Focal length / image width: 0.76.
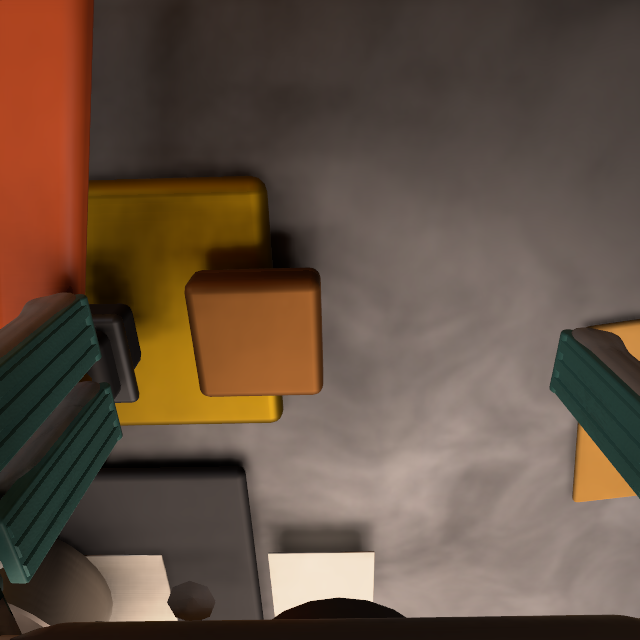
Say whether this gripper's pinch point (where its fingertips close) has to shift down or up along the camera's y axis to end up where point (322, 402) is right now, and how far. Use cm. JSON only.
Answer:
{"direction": "down", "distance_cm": 2.6}

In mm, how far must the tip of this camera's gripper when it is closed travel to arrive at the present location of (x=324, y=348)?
80

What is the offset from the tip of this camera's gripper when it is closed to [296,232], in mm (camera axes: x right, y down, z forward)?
(-11, -46, 57)

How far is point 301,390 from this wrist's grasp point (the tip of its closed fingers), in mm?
56

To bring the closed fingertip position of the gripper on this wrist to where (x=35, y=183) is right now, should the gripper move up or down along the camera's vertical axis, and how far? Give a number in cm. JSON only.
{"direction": "up", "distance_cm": 4.3}

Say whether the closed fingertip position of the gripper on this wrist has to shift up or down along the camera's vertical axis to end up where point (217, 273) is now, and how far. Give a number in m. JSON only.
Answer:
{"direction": "up", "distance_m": 0.028}

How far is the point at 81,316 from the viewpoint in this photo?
11.9cm

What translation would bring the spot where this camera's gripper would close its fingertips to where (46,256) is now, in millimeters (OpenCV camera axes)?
(-70, -27, -11)

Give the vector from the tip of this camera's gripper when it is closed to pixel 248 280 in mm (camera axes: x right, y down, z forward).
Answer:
(-27, -25, 38)

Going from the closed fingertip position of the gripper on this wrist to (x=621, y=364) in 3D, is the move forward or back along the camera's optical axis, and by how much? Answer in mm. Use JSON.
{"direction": "back", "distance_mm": 23}

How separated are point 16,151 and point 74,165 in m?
0.012

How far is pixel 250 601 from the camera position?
0.271 m

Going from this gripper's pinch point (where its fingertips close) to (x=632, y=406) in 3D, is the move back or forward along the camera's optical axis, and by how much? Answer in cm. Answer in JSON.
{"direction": "back", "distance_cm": 3.3}

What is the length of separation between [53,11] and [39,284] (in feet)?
0.202

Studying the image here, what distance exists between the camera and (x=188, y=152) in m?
0.177

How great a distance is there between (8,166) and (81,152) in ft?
0.054

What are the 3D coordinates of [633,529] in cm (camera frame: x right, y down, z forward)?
(16.6, 11.1, 25.9)

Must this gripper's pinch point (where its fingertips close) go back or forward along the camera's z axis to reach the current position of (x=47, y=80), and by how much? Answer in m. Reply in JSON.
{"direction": "back", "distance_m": 0.028}

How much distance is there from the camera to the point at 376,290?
20.0 cm

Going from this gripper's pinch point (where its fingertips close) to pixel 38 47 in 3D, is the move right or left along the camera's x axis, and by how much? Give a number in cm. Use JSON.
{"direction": "left", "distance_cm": 6.1}
